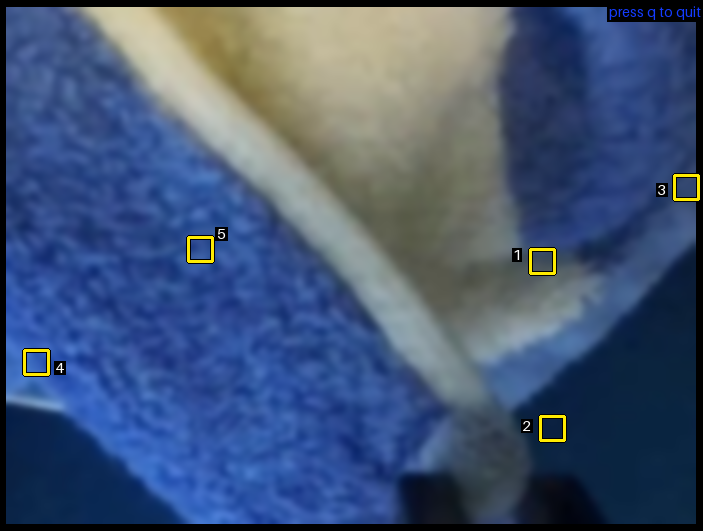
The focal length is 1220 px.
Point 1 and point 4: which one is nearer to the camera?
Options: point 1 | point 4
point 4
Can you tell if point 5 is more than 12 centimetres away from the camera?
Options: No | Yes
Yes
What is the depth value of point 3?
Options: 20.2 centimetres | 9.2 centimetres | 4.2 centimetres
20.2 centimetres
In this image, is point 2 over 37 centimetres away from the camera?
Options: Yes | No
No
